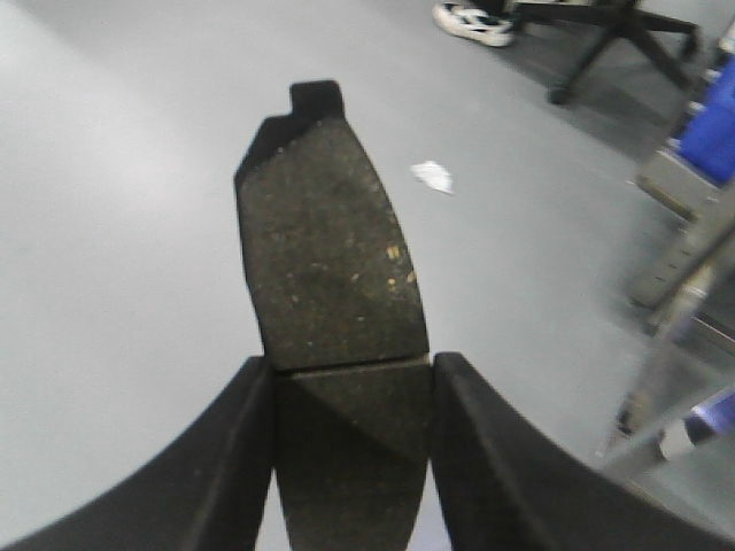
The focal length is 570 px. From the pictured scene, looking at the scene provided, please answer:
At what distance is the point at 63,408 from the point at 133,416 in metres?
0.126

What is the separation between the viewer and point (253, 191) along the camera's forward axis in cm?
12.4

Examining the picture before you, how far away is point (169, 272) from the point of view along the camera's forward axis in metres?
1.227

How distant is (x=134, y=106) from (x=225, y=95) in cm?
23.5

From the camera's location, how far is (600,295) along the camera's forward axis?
131.9 cm

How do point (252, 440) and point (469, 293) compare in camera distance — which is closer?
point (252, 440)

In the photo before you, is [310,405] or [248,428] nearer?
[248,428]

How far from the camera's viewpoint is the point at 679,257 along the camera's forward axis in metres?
1.194

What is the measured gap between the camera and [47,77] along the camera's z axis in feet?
4.972

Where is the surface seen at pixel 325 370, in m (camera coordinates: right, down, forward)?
(-0.006, 0.026, 0.121)

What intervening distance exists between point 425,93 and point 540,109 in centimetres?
33.6

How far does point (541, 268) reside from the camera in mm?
1340

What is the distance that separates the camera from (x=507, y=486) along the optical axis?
0.248 feet

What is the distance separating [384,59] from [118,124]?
2.548 ft

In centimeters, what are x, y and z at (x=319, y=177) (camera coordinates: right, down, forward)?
(-0.7, -1.6, 12.4)

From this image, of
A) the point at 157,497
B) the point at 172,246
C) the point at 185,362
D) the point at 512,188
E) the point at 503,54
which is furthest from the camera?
the point at 503,54

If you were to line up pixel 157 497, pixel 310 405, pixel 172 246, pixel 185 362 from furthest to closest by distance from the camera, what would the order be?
pixel 172 246
pixel 185 362
pixel 310 405
pixel 157 497

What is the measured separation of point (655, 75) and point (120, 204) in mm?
1604

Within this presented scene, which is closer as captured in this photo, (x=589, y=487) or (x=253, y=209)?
(x=589, y=487)

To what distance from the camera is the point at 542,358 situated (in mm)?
1211

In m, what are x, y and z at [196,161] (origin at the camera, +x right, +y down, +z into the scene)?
(-0.389, -0.222, 1.408)

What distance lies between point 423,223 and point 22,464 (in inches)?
37.27

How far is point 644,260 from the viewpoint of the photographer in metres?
1.386
